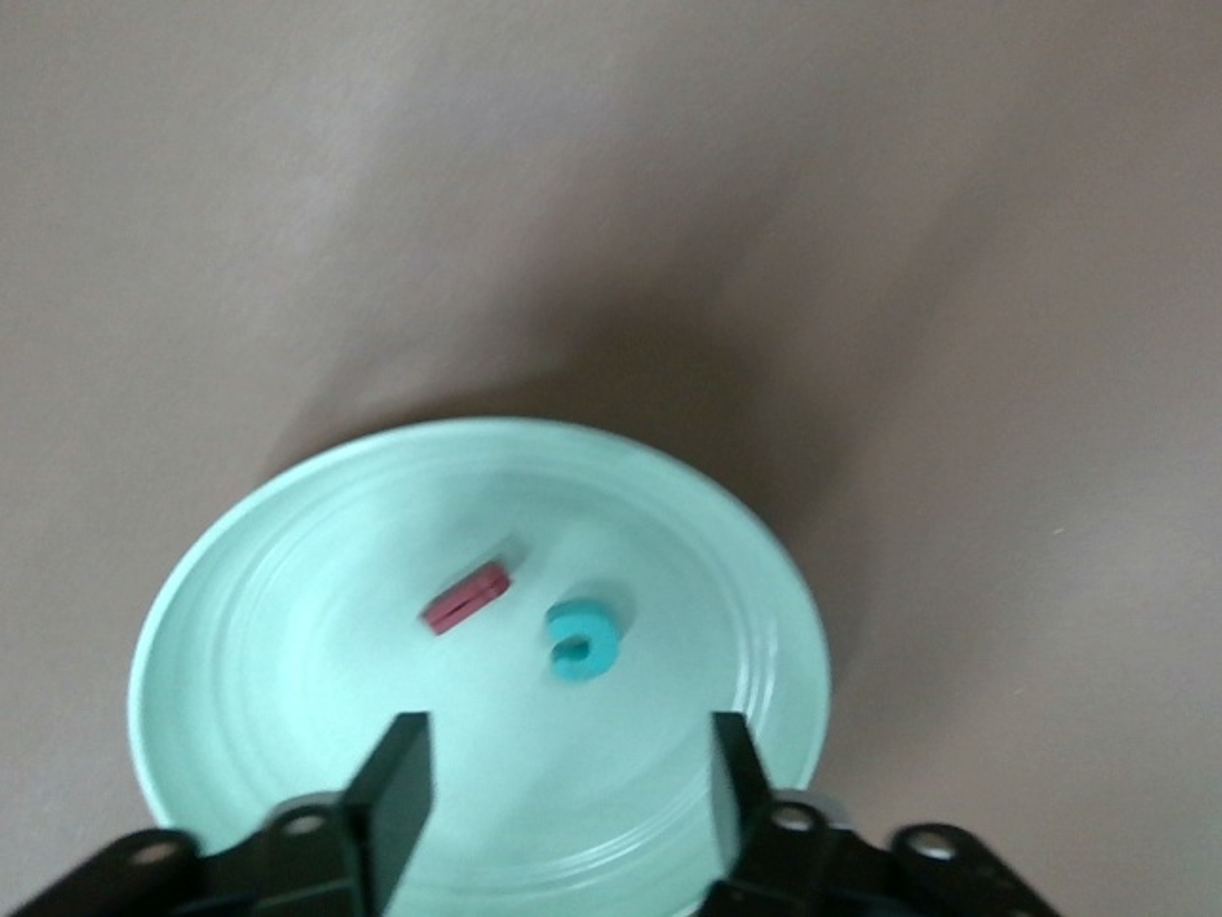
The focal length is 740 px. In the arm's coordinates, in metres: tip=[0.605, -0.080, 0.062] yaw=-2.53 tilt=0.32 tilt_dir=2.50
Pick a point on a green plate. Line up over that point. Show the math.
Green plate: pixel (287, 726)
Going straight down, the gripper lands at: (560, 602)
Gap right in the image ≈ -0.085 m
Gap up in the image ≈ -0.037 m
Image right, in the arm's axes = (cos(yaw), sin(yaw)) = (cos(-2.53), sin(-2.53)) = (-0.819, -0.574)
Image up, in the arm's axes = (-sin(yaw), cos(yaw)) = (0.574, -0.819)
Move = gap right · image right + gap up · image up = -0.085 · (-0.819, -0.574) + (-0.037) · (0.574, -0.819) = (0.048, 0.079) m
New position = tip + move = (0.605, -0.080) + (0.048, 0.079) = (0.653, -0.001) m
Length of the move = √(0.048² + 0.079²) = 0.092 m
Lined up already (within 0.02 m)? 0.092 ≥ 0.02, so no
